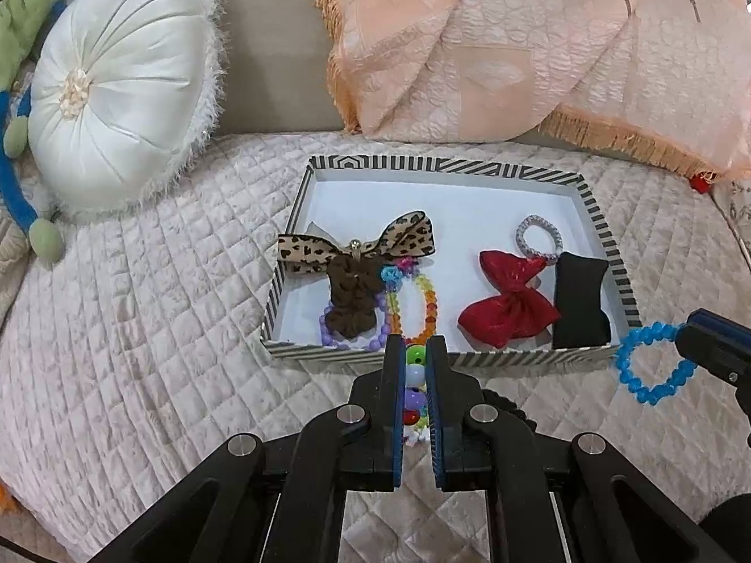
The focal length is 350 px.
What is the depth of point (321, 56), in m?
0.42
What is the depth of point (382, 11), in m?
0.34
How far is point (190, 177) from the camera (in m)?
0.41
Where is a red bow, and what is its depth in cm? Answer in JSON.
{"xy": [516, 313], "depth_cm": 28.6}
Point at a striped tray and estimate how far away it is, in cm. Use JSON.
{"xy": [475, 203], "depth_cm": 39.5}
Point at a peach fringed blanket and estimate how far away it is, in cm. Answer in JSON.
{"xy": [481, 16], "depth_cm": 35.8}
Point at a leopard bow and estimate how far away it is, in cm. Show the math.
Location: (409, 237)
Opposite edges: (279, 256), (431, 231)
Apparent size = sqrt((431 - 279)^2 + (256 - 231)^2) = 154 px
Physical size: about 13.6 cm
Distance from the camera = focal length * physical size / apparent size = 350 * 13.6 / 154 = 30.9 cm
